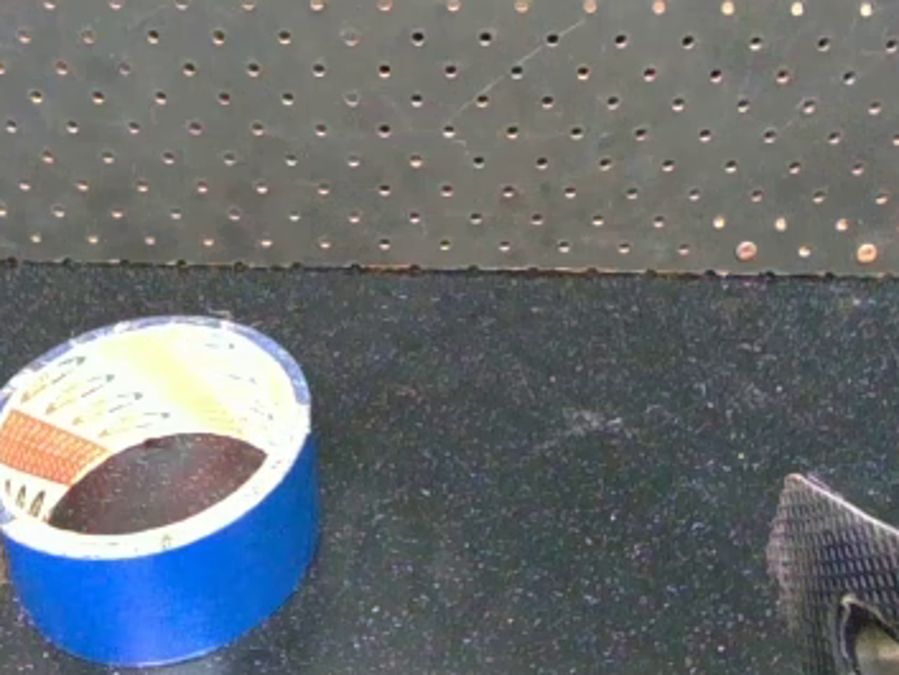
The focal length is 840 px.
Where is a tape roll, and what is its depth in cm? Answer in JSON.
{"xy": [164, 569], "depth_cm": 20.2}
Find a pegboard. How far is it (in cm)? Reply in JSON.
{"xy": [615, 21], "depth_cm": 31.4}
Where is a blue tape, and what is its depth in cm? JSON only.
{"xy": [128, 607], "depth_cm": 20.8}
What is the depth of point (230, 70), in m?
0.332
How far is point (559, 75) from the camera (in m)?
0.325
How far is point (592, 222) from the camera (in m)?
0.354
